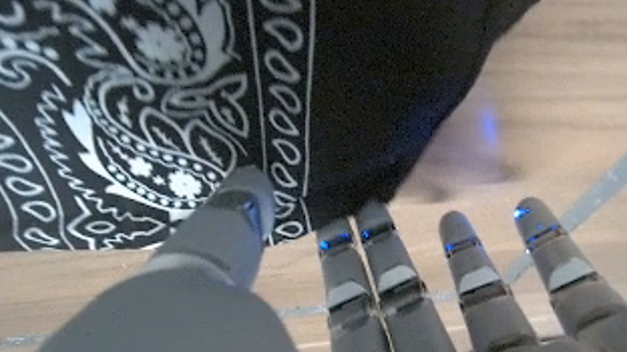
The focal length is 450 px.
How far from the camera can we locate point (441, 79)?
136 millimetres

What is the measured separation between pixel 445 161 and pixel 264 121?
79 mm

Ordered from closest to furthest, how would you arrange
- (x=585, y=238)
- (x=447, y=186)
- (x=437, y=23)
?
(x=437, y=23) < (x=447, y=186) < (x=585, y=238)

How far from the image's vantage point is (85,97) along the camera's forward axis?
135 millimetres

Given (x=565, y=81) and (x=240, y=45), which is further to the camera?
(x=565, y=81)

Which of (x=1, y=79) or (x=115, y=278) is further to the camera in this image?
(x=115, y=278)

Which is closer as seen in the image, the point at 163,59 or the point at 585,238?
the point at 163,59

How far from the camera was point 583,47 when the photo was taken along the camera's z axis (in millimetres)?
141

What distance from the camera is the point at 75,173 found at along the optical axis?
0.155 metres

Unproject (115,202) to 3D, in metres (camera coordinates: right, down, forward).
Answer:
(-0.069, 0.010, 0.165)

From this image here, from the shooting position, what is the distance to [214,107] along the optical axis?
0.457 ft

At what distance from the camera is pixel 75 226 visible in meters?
0.171

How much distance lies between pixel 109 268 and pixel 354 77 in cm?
16.1

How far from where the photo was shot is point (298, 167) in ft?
0.521

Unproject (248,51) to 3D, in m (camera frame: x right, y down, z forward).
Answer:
(-0.017, -0.029, 0.127)

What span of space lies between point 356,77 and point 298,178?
0.042 meters

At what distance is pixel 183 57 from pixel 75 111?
0.037m

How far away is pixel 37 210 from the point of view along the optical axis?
16.5 centimetres

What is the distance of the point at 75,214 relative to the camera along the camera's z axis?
0.168 meters

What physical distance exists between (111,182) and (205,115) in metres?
0.044

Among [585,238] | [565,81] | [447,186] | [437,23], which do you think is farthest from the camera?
[585,238]

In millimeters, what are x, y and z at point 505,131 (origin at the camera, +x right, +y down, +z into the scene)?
(74, -15, 171)

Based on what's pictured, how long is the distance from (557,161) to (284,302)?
0.180m
